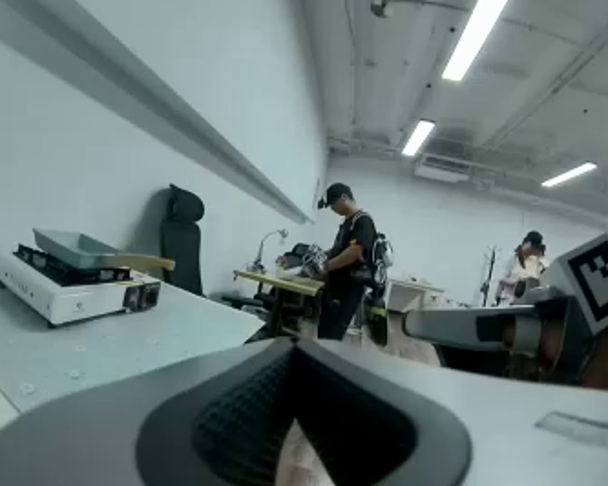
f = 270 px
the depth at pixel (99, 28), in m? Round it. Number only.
0.5
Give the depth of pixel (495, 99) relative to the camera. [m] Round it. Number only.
3.0
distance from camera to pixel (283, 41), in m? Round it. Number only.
1.7
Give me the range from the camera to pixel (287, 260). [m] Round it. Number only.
2.5
